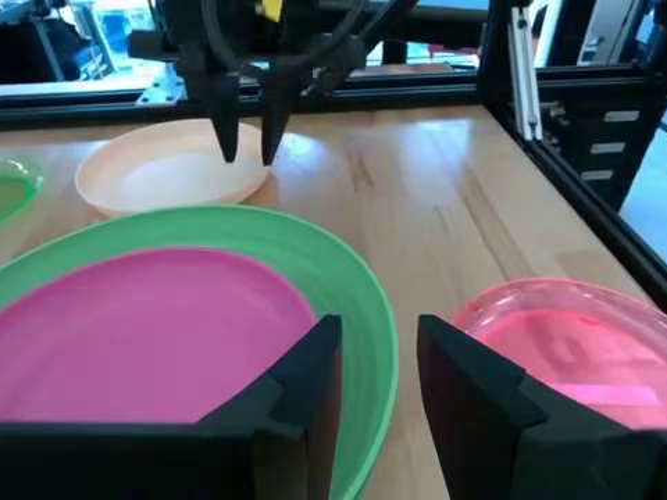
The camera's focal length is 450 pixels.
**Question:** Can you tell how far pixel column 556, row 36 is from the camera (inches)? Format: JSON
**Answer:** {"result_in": 65.3}

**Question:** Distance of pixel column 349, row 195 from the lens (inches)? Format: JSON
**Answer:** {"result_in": 16.1}

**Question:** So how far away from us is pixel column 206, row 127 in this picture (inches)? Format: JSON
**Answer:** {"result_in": 19.5}

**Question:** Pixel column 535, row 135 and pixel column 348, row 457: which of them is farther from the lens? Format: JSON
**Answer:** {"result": "pixel column 535, row 135"}

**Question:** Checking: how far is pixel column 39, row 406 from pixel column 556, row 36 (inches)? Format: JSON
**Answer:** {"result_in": 76.4}

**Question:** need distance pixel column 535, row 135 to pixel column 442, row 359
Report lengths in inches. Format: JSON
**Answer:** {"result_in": 18.6}

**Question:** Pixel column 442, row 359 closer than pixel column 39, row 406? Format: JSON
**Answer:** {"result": true}

